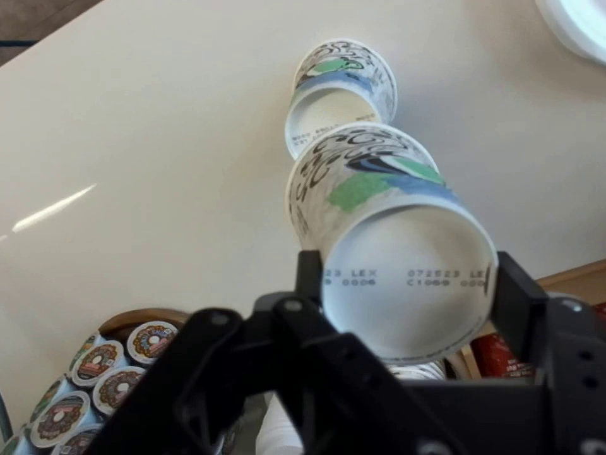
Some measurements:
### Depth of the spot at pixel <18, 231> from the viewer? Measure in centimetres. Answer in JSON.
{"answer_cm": 50.4}

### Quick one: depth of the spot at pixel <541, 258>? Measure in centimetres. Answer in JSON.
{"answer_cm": 43.2}

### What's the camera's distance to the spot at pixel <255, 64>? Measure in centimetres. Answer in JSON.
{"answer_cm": 38.6}

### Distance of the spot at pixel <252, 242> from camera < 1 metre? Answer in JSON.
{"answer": true}

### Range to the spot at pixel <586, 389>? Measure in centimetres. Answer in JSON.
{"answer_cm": 8.4}

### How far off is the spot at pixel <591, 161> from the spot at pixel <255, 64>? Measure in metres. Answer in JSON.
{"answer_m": 0.292}

